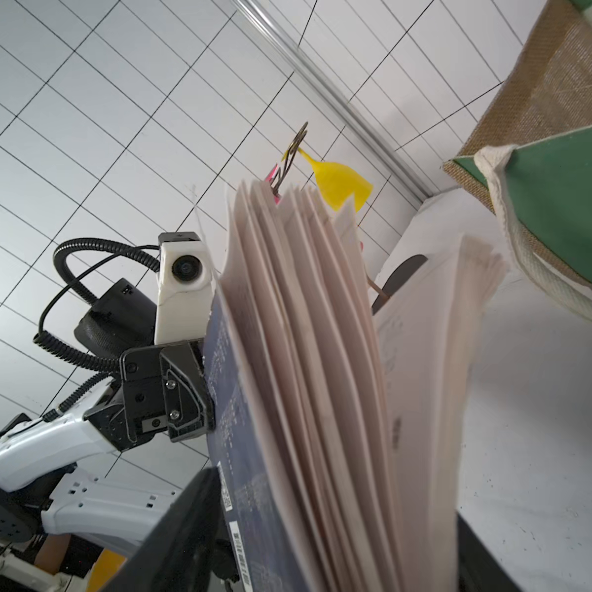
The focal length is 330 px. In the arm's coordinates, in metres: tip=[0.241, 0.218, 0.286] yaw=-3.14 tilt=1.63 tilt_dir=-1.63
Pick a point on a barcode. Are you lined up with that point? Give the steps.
Barcode: at (233, 525)
Where the gripper would land if it went straight down: below the picture
Gap right in the picture ≈ -0.011 m
Gap up in the picture ≈ -0.014 m, after correcting for the viewing angle (in raw pixels, the point is above the landing spot)
Picture right, in the arm's axes = (cos(yaw), sin(yaw)) = (cos(-3.14), sin(-3.14)) = (-1.000, -0.002)
Picture up, in the arm's axes = (-sin(yaw), cos(yaw)) = (0.002, -1.000)
Move = gap right × picture right + gap up × picture up = -0.011 × (-1.000, -0.002) + (-0.014) × (0.002, -1.000) = (0.011, 0.014) m
New position = tip + move = (0.241, 0.218) + (0.011, 0.014) = (0.252, 0.232) m
Distance to move = √(0.011² + 0.014²) = 0.018 m
Lined up (within 0.02 m)? 0.018 < 0.02, so yes
